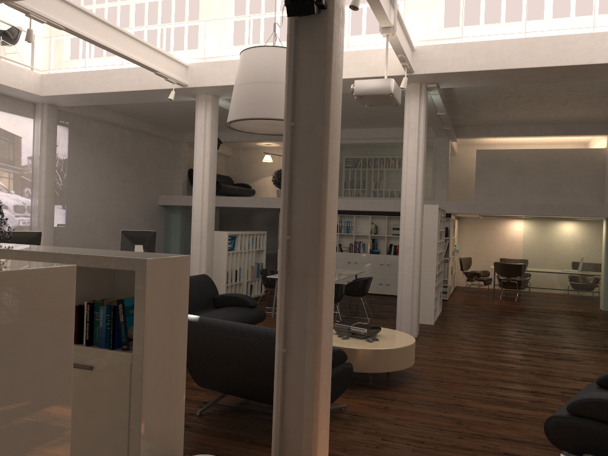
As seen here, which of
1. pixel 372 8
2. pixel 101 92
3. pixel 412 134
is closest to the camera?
pixel 372 8

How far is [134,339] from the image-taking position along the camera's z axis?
3526 mm

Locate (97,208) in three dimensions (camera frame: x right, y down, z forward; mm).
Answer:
(-6226, -581, 15842)

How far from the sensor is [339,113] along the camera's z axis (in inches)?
182

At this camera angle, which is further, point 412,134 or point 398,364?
point 412,134

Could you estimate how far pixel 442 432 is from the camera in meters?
5.64

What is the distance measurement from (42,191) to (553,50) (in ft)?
39.5

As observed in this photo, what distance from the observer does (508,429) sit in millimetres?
5796

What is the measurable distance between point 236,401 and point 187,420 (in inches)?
31.8

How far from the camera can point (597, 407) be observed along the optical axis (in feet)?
14.6

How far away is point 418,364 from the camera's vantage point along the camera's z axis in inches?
330

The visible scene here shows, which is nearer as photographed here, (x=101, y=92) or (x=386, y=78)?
(x=386, y=78)

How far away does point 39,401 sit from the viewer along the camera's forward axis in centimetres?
270

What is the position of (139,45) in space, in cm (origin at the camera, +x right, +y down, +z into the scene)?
(-304, -338, 974)

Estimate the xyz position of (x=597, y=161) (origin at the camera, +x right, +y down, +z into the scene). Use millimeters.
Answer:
(8594, -1959, 15443)

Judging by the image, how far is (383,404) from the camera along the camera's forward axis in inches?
255

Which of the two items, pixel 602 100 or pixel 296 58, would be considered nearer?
pixel 296 58

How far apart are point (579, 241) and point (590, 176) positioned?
7.23 ft

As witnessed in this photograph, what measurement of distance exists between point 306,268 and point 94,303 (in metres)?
1.65

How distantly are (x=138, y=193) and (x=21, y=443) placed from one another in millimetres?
15778

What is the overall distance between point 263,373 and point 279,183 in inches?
548

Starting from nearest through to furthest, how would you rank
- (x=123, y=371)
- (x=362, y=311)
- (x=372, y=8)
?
(x=123, y=371) < (x=372, y=8) < (x=362, y=311)

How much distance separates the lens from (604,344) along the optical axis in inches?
410
